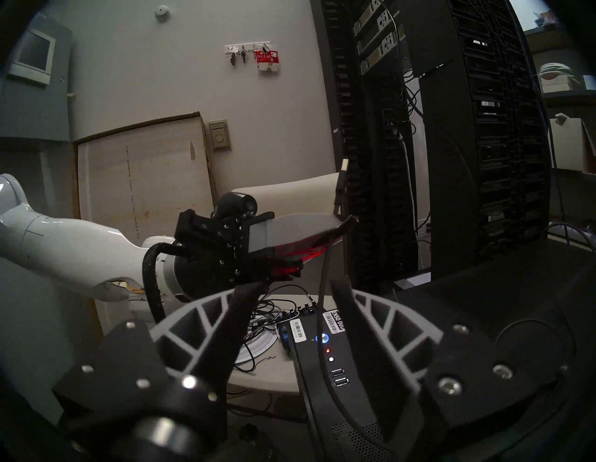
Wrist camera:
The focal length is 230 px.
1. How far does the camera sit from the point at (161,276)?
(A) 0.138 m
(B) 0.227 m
B
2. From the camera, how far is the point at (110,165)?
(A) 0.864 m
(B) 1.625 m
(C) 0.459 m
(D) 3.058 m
A
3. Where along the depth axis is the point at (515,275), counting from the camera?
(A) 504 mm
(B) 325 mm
B
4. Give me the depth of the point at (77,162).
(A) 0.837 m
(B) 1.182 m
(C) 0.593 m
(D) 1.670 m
A
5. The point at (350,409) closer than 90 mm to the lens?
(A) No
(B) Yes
A
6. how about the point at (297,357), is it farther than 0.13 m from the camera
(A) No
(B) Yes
B
